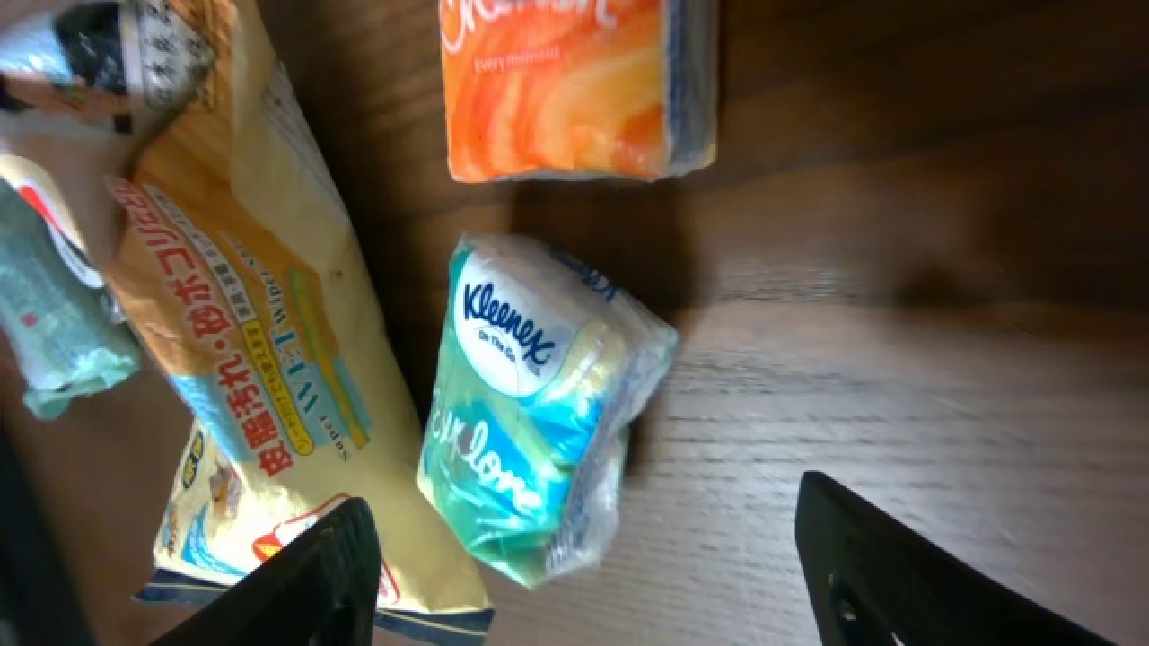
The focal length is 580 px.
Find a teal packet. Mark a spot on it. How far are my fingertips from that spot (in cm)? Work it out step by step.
Where the fingertips would meet: at (568, 534), depth ~ 9.5 cm
Teal packet: at (557, 350), depth ~ 11.4 cm
Forward = object depth - fingertip depth = 11.4 - 9.5 = 1.9 cm
Right of the fingertips ~ -0.2 cm
Down from the fingertips ~ -2.9 cm
Total distance = sqrt(forward**2 + right**2 + down**2) = sqrt(1.9**2 + (-0.2)**2 + (-2.9)**2) = 3.5 cm
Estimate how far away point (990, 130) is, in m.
0.099
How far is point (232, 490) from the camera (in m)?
0.147
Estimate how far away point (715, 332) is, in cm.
13.5
